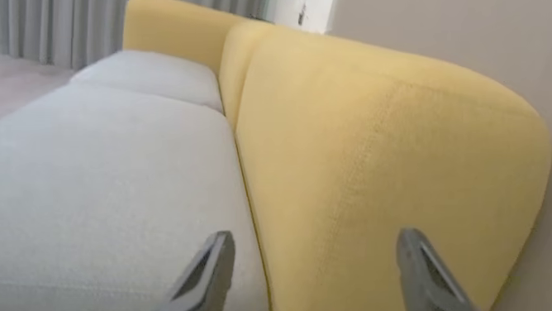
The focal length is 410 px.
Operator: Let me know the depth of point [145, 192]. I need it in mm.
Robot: 692 mm
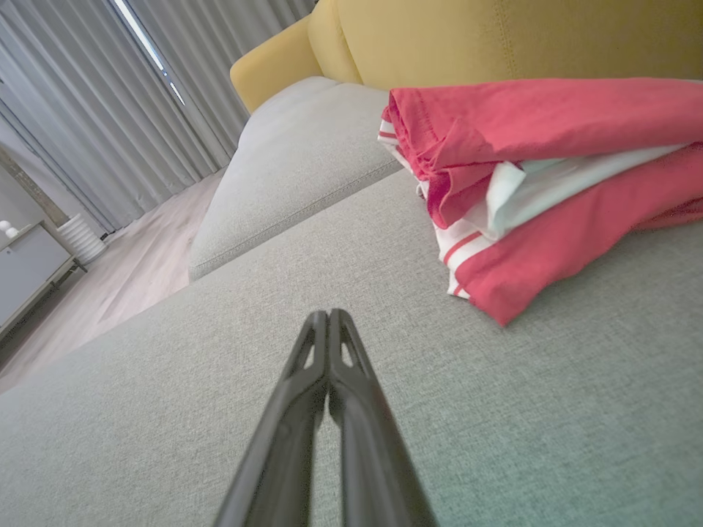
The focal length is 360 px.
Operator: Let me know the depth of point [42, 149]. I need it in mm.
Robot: 3189 mm
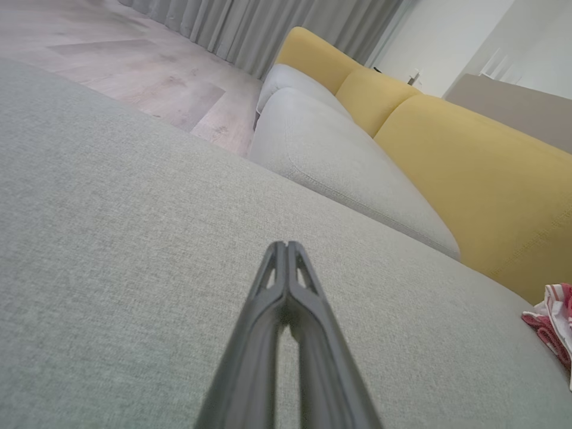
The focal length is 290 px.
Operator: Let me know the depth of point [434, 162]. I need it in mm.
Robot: 1098 mm
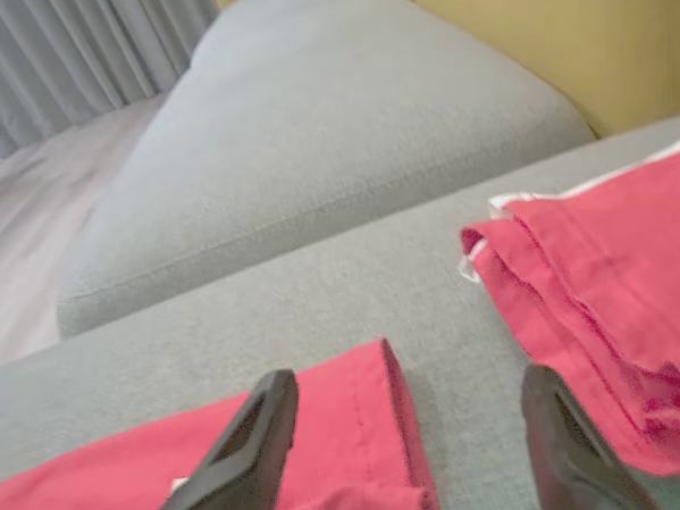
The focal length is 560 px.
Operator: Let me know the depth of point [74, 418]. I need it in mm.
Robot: 274 mm
